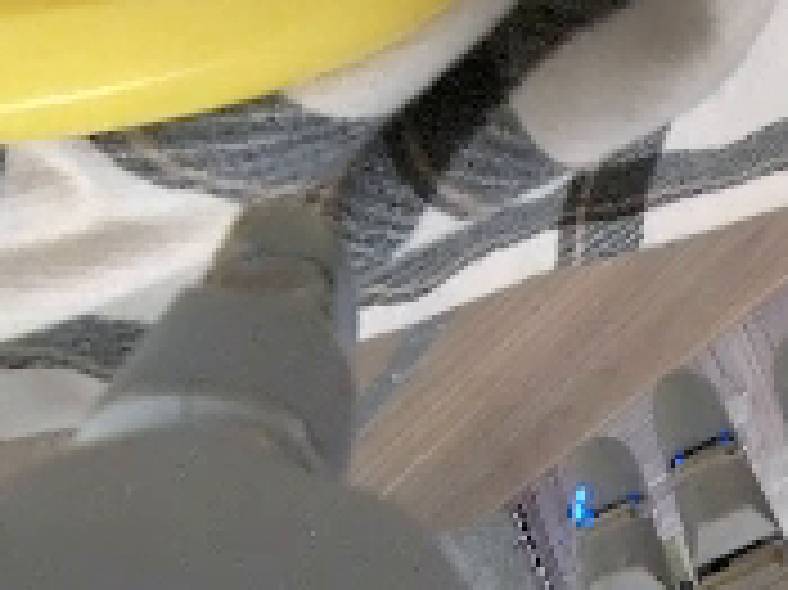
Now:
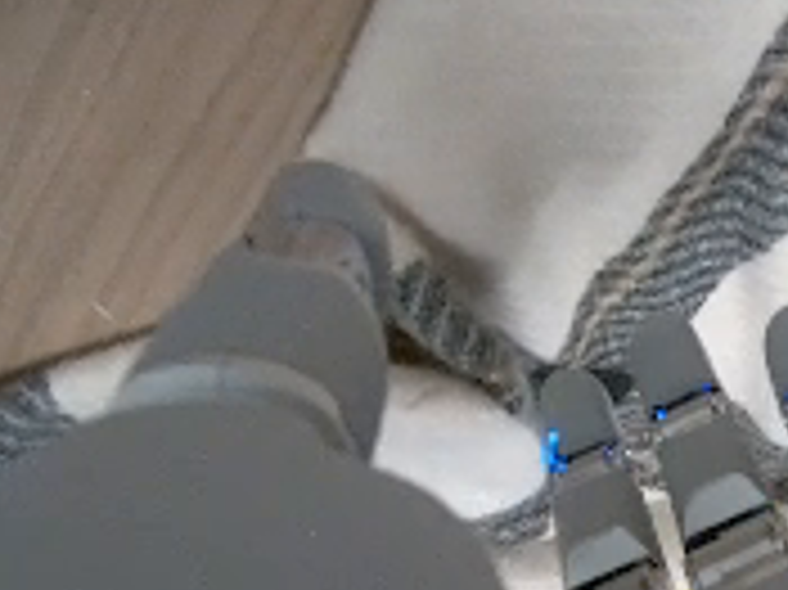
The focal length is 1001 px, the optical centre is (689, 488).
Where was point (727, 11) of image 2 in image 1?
out of view
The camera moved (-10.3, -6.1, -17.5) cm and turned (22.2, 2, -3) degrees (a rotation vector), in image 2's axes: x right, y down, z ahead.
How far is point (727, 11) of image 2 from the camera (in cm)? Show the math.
Same point in image 1: out of view, so can't triangulate
Depth by eye ≈ 21.0 cm
